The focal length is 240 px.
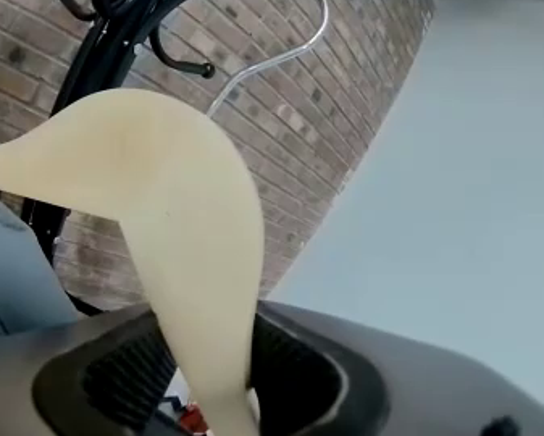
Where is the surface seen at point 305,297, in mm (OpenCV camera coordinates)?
(162, 367, 1145)

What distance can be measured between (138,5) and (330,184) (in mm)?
984

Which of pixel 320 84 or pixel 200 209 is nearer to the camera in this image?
pixel 200 209

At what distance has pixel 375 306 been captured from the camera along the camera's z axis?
3.214ft

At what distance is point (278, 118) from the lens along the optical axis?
73.2 centimetres

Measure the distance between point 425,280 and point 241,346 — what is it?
1.009 meters

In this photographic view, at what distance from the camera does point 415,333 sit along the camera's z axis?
0.861 meters

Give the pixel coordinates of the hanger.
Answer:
(168, 191)

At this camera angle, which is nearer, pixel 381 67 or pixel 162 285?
pixel 162 285

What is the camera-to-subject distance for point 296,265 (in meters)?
1.195

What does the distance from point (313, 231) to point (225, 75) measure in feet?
2.648

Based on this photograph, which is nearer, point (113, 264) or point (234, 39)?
point (234, 39)

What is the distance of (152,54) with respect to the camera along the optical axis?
427mm

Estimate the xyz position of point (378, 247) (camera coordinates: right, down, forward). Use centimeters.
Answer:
(44.2, 12.8, 102.8)

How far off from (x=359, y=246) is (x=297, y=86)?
0.699m

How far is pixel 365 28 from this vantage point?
76.8 centimetres

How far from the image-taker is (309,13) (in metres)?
0.608

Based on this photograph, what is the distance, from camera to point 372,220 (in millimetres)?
1066
